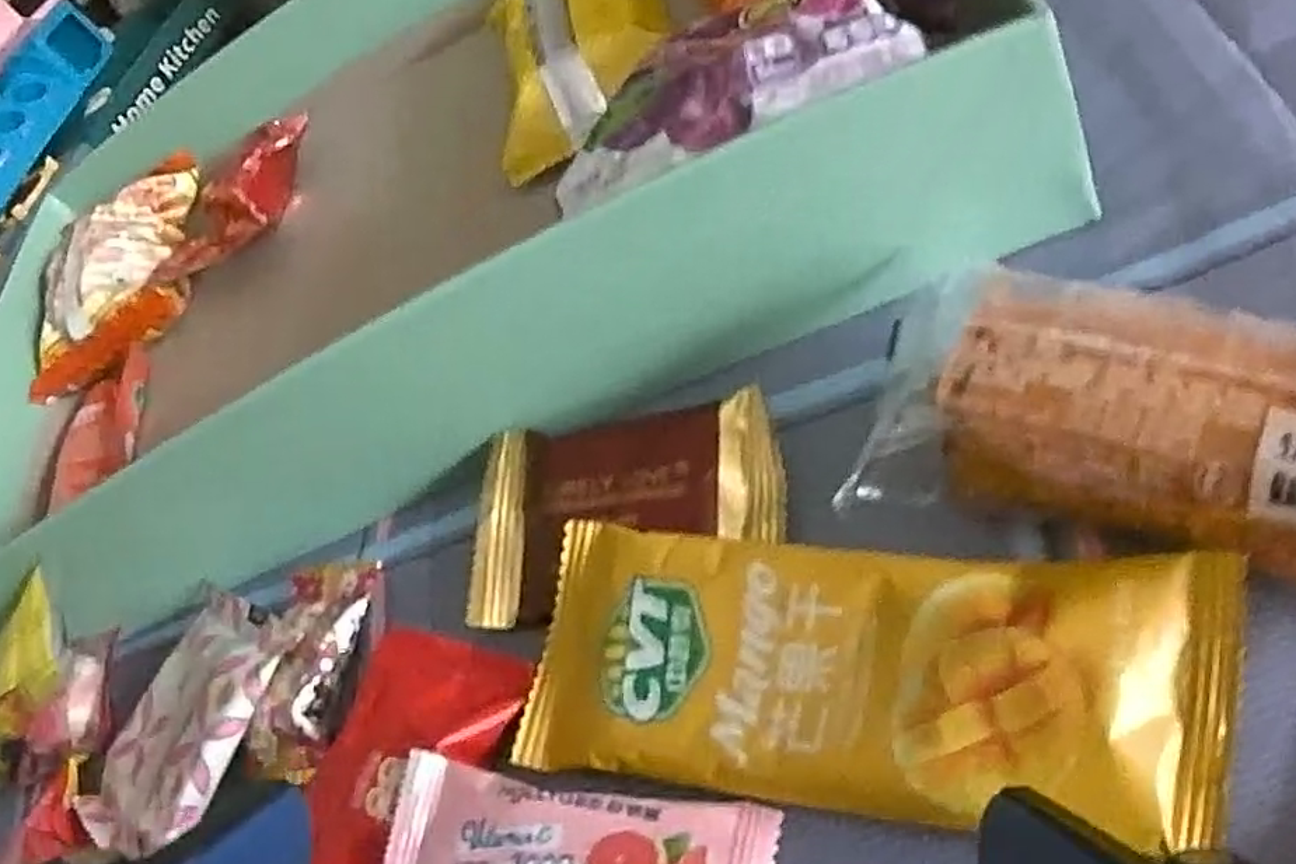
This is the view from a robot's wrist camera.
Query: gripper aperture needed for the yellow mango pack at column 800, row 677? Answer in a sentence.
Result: The estimated width of the yellow mango pack at column 800, row 677 is 0.045 metres.
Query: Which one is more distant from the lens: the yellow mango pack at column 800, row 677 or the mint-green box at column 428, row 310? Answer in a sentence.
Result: Checking the yellow mango pack at column 800, row 677 against the mint-green box at column 428, row 310, the farther from the camera turns out to be the mint-green box.
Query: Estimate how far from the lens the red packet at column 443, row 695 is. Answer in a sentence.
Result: The z-distance from the camera to the red packet at column 443, row 695 is 0.222 metres.
